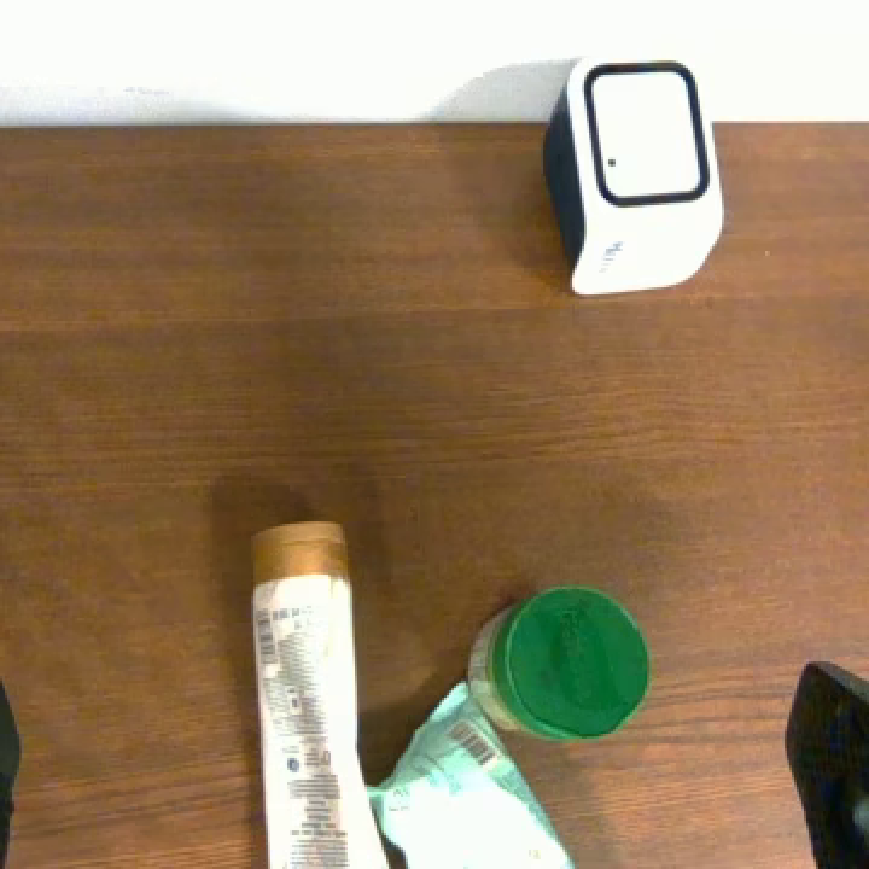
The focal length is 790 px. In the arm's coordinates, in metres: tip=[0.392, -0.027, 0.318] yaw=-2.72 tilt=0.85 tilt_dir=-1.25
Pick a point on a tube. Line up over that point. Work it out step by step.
Tube: at (322, 833)
Spot straight below the gripper: (333, 741)
Gap right in the image ≈ -0.003 m
Gap up in the image ≈ -0.039 m
Image right, in the arm's axes = (cos(yaw), sin(yaw)) = (cos(-2.72), sin(-2.72)) = (-0.912, -0.409)
Image up, in the arm's axes = (-sin(yaw), cos(yaw)) = (0.409, -0.912)
Move = gap right × image right + gap up × image up = -0.003 × (-0.912, -0.409) + (-0.039) × (0.409, -0.912) = (-0.013, 0.037) m
Target = tip + move = (0.392, -0.027) + (-0.013, 0.037) = (0.379, 0.010) m
Length of the move = √((-0.013)² + 0.037²) = 0.039 m
Already lined up (within 0.02 m)? 0.039 ≥ 0.02, so no
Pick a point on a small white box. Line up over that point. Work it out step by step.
Small white box: at (633, 179)
Spot straight below the gripper: (333, 741)
Gap right in the image ≈ 0.163 m
Gap up in the image ≈ 0.309 m
Image right, in the arm's axes = (cos(yaw), sin(yaw)) = (cos(-2.72), sin(-2.72)) = (-0.912, -0.409)
Image up, in the arm's axes = (-sin(yaw), cos(yaw)) = (0.409, -0.912)
Move = gap right × image right + gap up × image up = 0.163 × (-0.912, -0.409) + 0.309 × (0.409, -0.912) = (-0.022, -0.348) m
Target = tip + move = (0.392, -0.027) + (-0.022, -0.348) = (0.370, -0.375) m
Length of the move = √((-0.022)² + (-0.348)²) = 0.349 m
Already lined up (within 0.02 m)? 0.349 ≥ 0.02, so no
